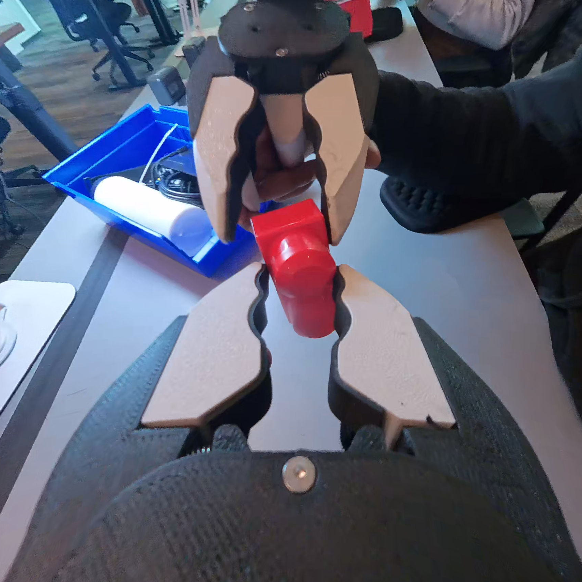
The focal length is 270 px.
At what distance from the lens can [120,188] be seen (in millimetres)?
414

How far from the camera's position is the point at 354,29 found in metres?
0.63

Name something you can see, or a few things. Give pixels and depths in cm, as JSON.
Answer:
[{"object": "grey counter", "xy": [416, 278], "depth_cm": 33.1}, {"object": "white cylinder", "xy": [147, 203], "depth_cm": 38.5}, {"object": "blue plastic bin", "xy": [122, 157], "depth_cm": 48.6}]

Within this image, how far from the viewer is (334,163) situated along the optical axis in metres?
0.13

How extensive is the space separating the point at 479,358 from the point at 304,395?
0.18 metres

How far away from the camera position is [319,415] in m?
0.28

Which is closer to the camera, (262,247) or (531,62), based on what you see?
(262,247)

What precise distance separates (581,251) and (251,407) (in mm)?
354

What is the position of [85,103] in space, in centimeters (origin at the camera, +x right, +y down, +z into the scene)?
(-202.2, -185.3, 275.1)

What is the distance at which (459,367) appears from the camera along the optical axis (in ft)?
0.24

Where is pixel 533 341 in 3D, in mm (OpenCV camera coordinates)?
(246, 51, 270)

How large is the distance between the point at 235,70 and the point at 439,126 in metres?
0.21

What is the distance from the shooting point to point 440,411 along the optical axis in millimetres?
64

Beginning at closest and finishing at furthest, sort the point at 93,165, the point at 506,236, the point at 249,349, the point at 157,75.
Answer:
the point at 249,349
the point at 506,236
the point at 93,165
the point at 157,75

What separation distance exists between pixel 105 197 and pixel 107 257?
95 mm

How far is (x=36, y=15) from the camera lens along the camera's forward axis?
4443mm

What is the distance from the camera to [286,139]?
0.18 metres

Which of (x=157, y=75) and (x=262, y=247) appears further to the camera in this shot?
(x=157, y=75)
